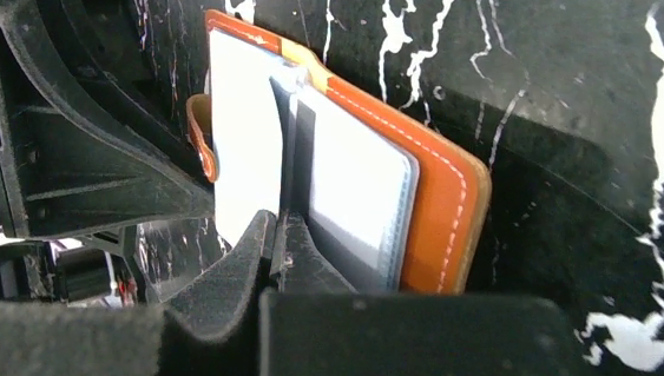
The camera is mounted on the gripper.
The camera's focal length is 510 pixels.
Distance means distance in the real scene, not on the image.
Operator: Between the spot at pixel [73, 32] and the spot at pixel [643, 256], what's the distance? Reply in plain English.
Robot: Approximately 201 mm.
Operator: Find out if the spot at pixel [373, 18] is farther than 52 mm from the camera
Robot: yes
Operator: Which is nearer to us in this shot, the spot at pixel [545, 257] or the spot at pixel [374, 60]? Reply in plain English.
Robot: The spot at pixel [545, 257] is nearer.
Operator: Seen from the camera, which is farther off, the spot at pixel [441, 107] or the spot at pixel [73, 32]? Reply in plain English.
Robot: the spot at pixel [73, 32]
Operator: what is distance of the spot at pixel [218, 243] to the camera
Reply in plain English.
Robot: It's 269 mm away.
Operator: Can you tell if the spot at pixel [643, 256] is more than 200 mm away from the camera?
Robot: no
